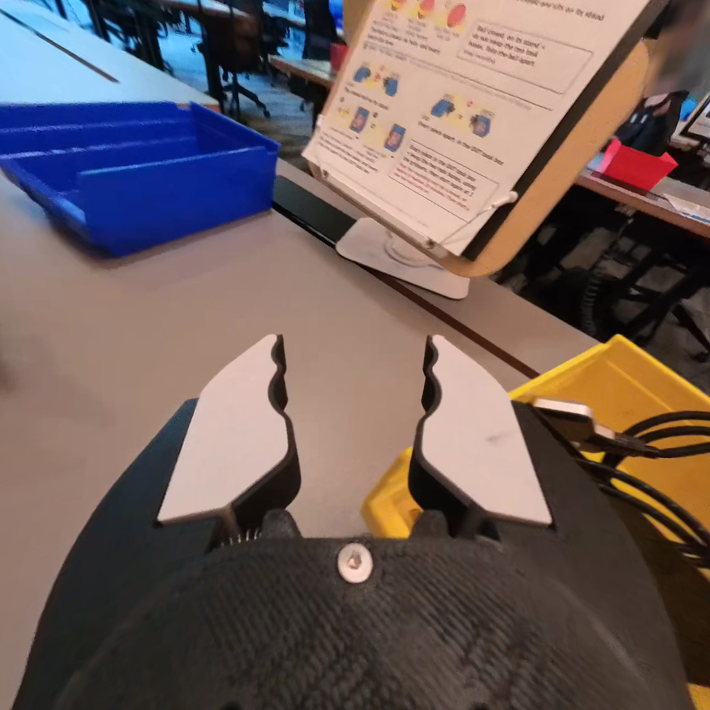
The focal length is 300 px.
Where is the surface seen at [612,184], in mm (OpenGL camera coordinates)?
(1004, 664, -1160)

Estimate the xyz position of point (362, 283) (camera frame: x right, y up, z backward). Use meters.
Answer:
(0.011, 0.107, -0.445)

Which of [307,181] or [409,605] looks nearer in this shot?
[409,605]

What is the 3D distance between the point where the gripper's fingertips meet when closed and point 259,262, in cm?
33.8

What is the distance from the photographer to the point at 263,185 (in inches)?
19.05

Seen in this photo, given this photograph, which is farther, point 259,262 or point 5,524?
point 259,262

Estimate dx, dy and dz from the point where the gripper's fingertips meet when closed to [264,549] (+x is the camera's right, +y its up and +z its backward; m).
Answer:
(-0.016, -0.042, 0.093)

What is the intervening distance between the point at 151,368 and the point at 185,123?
1.598 ft

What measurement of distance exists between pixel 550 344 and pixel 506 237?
0.670 feet

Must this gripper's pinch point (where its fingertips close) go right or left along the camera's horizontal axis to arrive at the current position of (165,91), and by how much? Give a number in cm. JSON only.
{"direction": "left", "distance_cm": 45.3}

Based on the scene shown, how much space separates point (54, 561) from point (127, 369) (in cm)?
15.1

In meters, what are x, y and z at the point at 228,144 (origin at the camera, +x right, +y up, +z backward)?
(-0.218, 0.364, -0.515)

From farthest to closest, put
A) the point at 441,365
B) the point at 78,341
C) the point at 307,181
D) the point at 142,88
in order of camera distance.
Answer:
the point at 142,88
the point at 307,181
the point at 78,341
the point at 441,365

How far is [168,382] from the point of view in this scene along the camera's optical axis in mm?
280

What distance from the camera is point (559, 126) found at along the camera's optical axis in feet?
0.93

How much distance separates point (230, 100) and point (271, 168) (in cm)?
397.5

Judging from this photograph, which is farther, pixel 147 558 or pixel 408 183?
pixel 408 183

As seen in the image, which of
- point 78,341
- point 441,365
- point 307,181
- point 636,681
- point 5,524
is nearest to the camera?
point 636,681

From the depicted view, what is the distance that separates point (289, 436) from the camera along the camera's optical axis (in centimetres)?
7.8

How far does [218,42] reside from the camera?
8.444 ft

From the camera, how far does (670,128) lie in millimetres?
1271

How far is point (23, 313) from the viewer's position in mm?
297

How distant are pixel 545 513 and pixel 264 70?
20.811 feet

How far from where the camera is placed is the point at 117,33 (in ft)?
11.10

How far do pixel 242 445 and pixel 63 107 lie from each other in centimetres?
60.3

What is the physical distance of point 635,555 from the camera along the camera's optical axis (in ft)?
0.18

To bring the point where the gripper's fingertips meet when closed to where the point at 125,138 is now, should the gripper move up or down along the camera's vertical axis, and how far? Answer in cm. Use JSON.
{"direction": "up", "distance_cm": 33.1}
